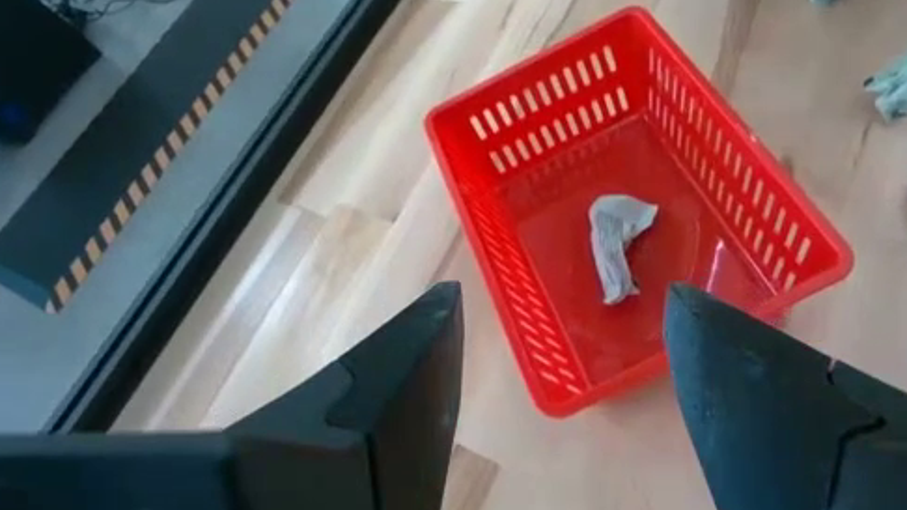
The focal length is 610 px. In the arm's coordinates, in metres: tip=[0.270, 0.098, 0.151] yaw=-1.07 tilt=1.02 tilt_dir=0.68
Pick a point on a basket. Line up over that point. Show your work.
Basket: pixel (544, 367)
Going straight down, the gripper lands at: (649, 485)
Gap right in the picture ~ -0.028 m
Gap up in the picture ~ 0.032 m
Picture right, in the arm's axes = (cos(yaw), sin(yaw)) = (cos(-1.07), sin(-1.07)) = (0.480, -0.877)
Picture up, in the arm's axes = (-sin(yaw), cos(yaw)) = (0.877, 0.480)
Move = gap right * picture right + gap up * picture up = -0.028 * (0.480, -0.877) + 0.032 * (0.877, 0.480) = (0.015, 0.040) m
Goal = tip + move = (0.270, 0.098) + (0.015, 0.040) = (0.285, 0.138) m
Length of the move = sqrt(0.015**2 + 0.040**2) = 0.043 m
Lined up already (within 0.02 m)? 0.043 >= 0.02, so no
